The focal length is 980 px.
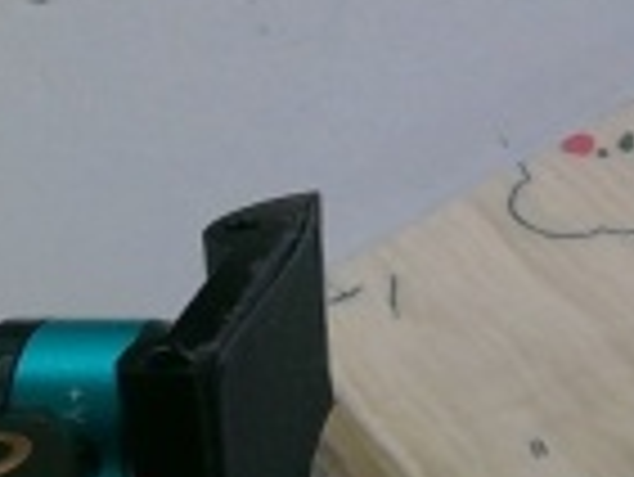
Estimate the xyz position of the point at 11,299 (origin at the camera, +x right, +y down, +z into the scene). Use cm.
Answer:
(-6.1, 1.2, 21.4)

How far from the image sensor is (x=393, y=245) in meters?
0.20

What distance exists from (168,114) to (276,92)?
0.088 ft

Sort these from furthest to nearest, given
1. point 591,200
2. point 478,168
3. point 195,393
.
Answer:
point 478,168 → point 591,200 → point 195,393

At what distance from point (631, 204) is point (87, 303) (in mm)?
115

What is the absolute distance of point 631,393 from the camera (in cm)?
16.6

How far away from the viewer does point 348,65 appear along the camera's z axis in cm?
25.7

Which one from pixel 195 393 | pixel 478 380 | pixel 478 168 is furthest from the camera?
pixel 478 168

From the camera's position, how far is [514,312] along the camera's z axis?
0.18m

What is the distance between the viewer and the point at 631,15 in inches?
10.70

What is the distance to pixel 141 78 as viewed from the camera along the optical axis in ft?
0.83

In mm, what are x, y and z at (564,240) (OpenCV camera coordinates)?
(50, 0, 192)

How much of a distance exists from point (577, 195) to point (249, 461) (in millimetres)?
135

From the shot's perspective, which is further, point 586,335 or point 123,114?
point 123,114

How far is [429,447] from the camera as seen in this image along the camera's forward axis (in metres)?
0.16

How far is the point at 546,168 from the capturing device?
20.5 cm

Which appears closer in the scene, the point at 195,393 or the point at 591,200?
the point at 195,393

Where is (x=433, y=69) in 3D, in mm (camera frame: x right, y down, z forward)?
(31, -45, 257)

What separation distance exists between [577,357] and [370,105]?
3.94 inches

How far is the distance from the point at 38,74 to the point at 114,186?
0.137 ft

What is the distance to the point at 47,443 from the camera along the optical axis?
0.239 ft

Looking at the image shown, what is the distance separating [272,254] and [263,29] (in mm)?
182

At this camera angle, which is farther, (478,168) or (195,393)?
(478,168)
